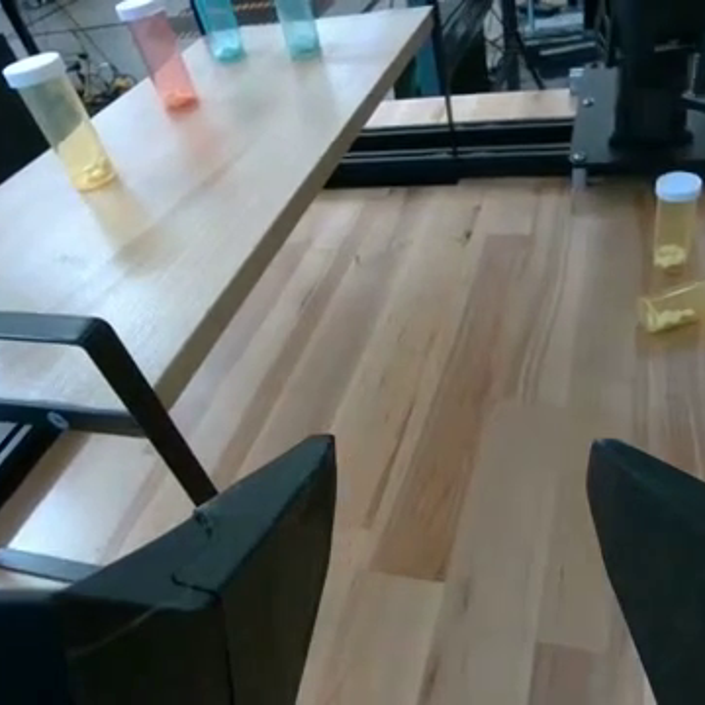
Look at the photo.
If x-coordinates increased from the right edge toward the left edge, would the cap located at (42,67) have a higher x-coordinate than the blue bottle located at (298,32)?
Yes
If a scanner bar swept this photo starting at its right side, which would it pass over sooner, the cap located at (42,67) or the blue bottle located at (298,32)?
The blue bottle
